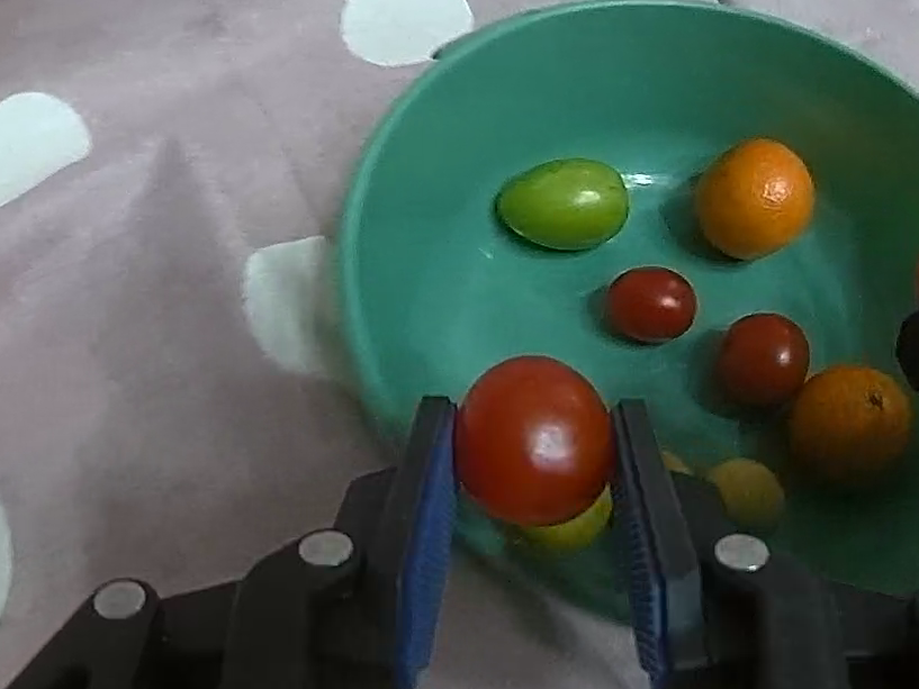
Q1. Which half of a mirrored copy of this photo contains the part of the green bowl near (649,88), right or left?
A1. Left

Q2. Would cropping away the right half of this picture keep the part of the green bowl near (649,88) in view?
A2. No

